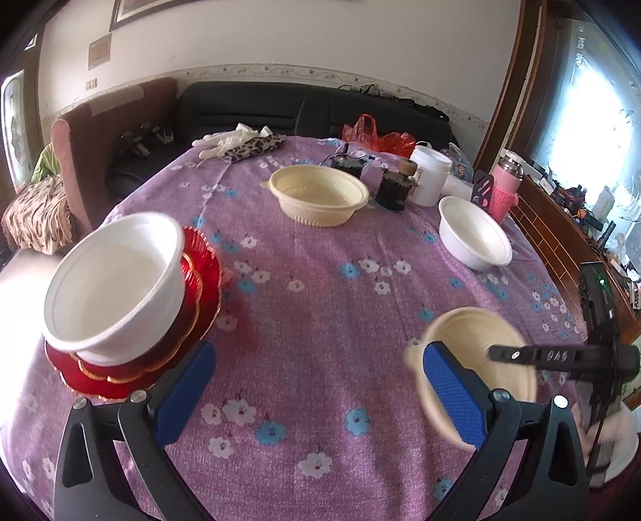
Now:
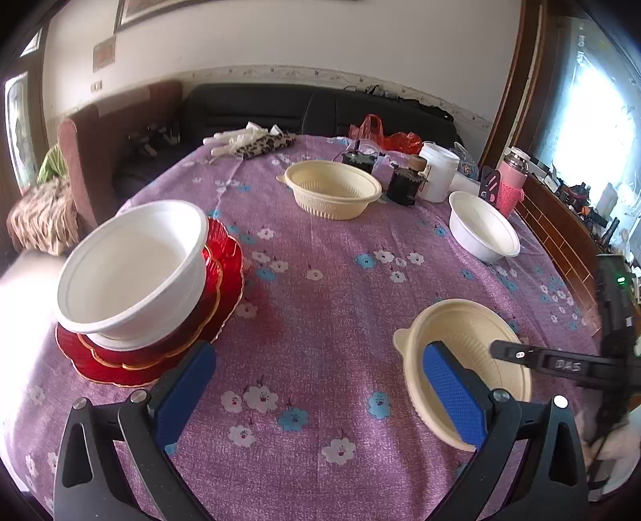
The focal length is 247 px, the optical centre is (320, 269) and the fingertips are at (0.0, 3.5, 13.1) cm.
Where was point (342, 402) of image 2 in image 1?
[319, 417]
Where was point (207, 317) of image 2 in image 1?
[186, 331]
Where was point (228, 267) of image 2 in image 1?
[207, 280]
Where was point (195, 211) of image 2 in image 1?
[172, 225]
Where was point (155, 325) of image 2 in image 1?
[136, 340]
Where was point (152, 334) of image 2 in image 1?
[134, 349]
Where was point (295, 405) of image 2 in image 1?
[273, 419]
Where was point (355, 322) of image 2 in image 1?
[335, 337]
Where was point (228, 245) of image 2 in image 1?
[208, 257]
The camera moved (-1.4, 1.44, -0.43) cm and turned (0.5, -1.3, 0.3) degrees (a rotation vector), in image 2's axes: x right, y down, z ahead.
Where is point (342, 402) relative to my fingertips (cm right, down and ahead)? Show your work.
In image 1: (319, 417)
Lens distortion: too large to triangulate
Depth by eye ~ 17.9 cm
Right of the camera ~ 1.8 cm
Down from the camera ~ 10.8 cm
From the fingertips = (right, down, depth) - fingertips = (1.8, 10.8, 17.9) - (0.0, 3.5, 13.1) = (1.8, 7.3, 4.8) cm
Between the fingers? no
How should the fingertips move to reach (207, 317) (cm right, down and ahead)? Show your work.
In image 1: (186, 331)
Lens distortion: too large to triangulate
Depth by eye ~ 18.2 cm
Right of the camera ~ -9.1 cm
Down from the camera ~ 3.8 cm
From the fingertips = (right, down, depth) - fingertips = (-9.1, 3.8, 18.2) - (0.0, 3.5, 13.1) = (-9.1, 0.3, 5.1) cm
Between the fingers? no
